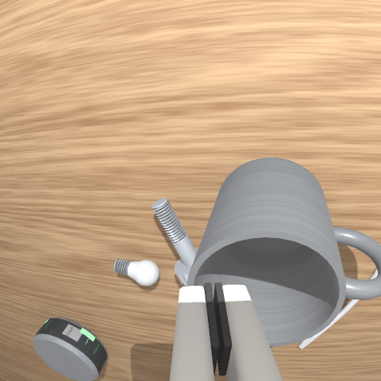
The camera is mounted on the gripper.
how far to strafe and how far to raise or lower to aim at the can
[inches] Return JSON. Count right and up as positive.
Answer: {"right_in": -4.7, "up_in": -8.2}
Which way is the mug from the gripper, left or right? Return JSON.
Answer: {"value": "right"}
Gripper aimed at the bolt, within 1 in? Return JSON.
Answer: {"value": false}
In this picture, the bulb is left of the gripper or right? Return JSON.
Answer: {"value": "left"}
